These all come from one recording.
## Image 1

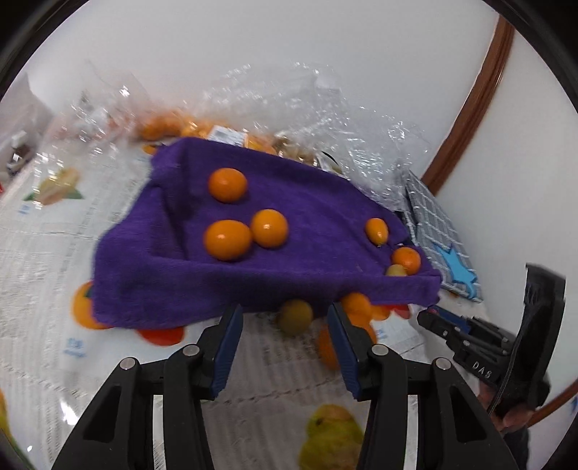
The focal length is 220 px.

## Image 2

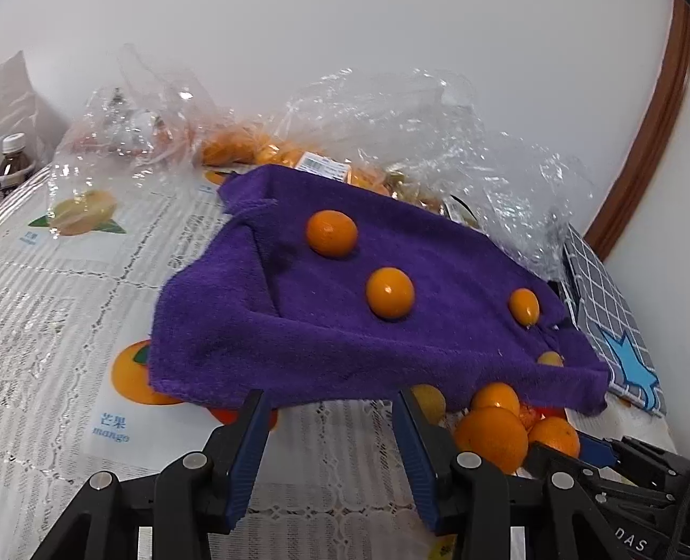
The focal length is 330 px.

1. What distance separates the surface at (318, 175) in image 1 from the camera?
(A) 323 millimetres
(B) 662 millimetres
(A) 323 millimetres
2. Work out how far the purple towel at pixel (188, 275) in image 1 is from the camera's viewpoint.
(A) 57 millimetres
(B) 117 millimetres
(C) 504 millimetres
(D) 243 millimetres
(B) 117 millimetres
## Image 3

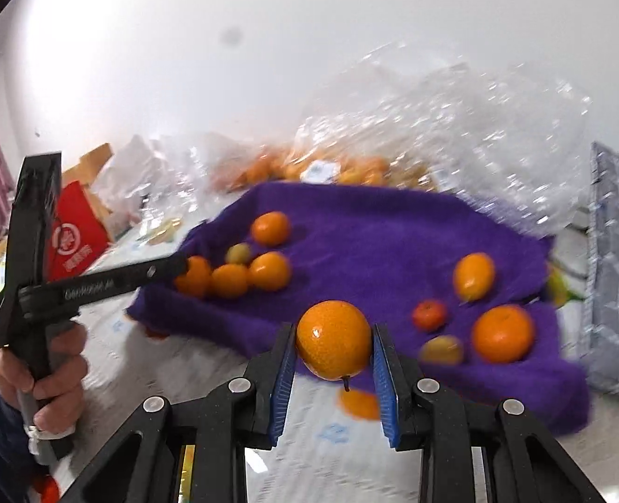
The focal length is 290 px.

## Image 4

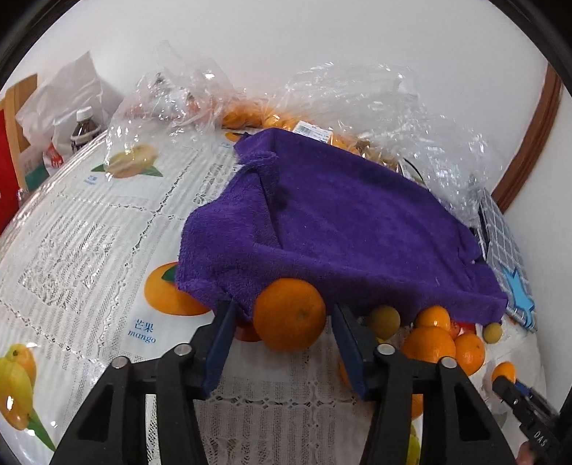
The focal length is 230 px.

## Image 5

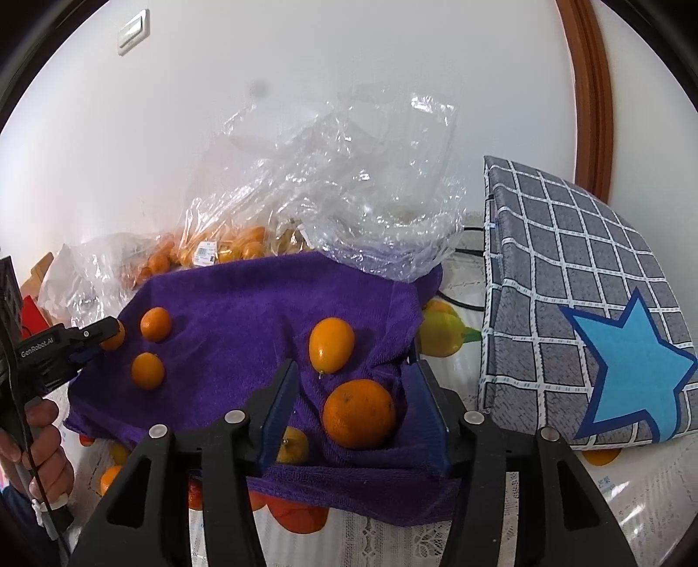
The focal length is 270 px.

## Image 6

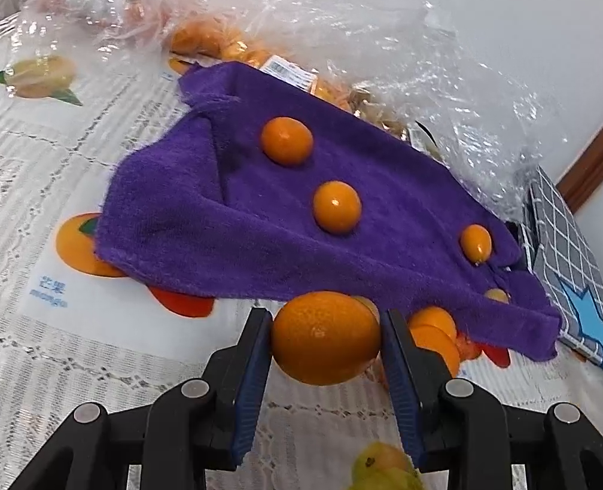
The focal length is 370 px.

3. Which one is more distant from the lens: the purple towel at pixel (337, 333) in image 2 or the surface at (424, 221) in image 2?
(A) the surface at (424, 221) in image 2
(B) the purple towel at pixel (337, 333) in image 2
(A) the surface at (424, 221) in image 2
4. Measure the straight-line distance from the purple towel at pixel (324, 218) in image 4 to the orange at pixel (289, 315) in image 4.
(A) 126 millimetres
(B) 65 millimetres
(A) 126 millimetres
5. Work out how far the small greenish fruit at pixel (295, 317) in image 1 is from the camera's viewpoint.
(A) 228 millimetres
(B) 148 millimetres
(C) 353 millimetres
(B) 148 millimetres
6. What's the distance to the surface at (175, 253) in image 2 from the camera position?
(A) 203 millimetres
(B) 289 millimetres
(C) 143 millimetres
(A) 203 millimetres
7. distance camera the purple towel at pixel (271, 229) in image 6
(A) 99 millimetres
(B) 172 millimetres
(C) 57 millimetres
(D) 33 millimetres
(B) 172 millimetres
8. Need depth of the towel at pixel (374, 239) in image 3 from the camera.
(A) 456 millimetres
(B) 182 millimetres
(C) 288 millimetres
(C) 288 millimetres
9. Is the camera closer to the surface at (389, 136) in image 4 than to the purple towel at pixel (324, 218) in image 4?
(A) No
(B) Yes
(A) No
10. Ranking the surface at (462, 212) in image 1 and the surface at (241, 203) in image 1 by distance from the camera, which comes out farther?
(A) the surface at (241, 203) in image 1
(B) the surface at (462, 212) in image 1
(B) the surface at (462, 212) in image 1
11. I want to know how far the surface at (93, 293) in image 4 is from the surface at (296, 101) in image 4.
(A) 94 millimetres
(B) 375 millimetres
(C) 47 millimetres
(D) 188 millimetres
(B) 375 millimetres
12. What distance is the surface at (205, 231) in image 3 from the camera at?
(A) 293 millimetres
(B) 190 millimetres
(A) 293 millimetres
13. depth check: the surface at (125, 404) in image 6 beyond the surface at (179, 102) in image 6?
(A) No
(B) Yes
(A) No
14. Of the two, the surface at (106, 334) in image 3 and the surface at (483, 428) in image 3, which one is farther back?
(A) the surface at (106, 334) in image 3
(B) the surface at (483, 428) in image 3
(A) the surface at (106, 334) in image 3
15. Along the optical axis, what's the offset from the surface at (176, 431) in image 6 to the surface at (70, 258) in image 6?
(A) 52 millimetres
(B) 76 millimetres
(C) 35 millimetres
(B) 76 millimetres
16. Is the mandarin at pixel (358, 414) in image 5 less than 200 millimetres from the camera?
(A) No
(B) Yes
(B) Yes
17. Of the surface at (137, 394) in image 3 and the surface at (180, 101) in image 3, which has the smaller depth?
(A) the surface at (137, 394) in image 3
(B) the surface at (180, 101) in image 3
(A) the surface at (137, 394) in image 3
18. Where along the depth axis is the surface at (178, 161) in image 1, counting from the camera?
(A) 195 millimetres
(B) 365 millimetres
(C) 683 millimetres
(A) 195 millimetres
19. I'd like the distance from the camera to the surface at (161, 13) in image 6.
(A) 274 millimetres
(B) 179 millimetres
(A) 274 millimetres
